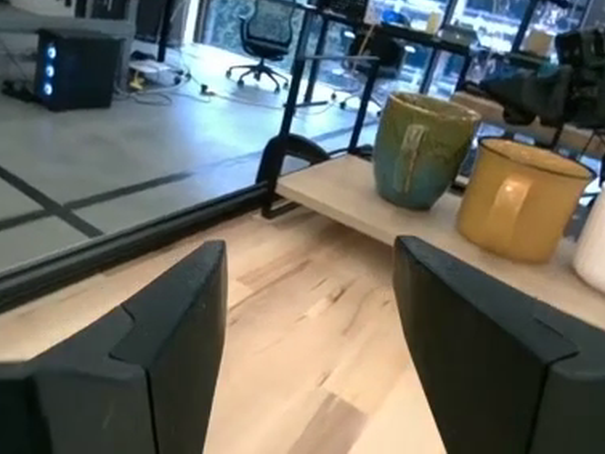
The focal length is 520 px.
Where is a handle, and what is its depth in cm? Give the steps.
Location: (514, 191)
Opposite edges: (493, 248), (518, 175)
Size in pixels = √((518 − 493)² + (248 − 175)²) = 77 px
Physical size ≈ 7.4 cm
Distance from the camera = focal length × physical size ÷ size in pixels = 520 × 7.4 ÷ 77 = 50.0 cm
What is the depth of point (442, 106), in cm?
57.1
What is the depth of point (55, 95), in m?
3.145
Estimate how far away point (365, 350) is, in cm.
39.2
